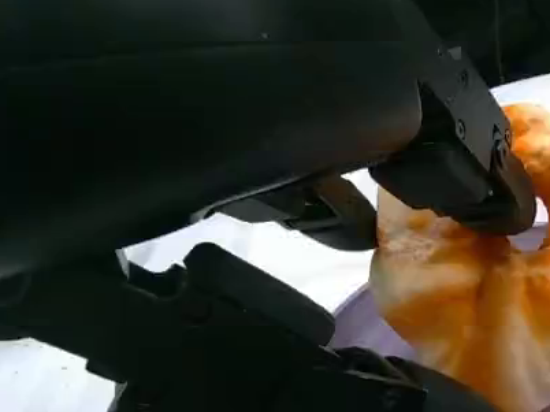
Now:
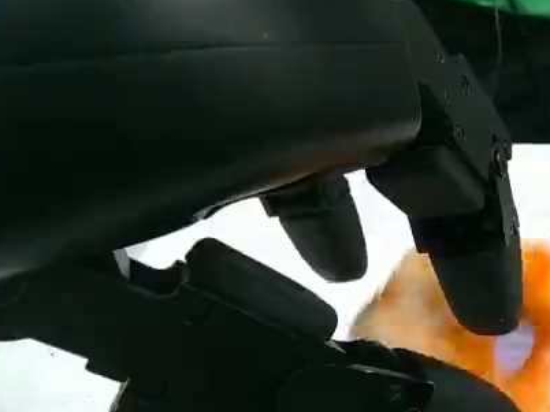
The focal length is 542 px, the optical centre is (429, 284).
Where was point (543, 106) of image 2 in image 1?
out of view
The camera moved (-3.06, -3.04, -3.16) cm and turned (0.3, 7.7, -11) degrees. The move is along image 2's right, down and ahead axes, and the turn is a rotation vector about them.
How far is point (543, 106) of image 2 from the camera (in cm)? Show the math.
Match in image 1: out of view, so can't triangulate
Estimated depth ≈ 69.7 cm
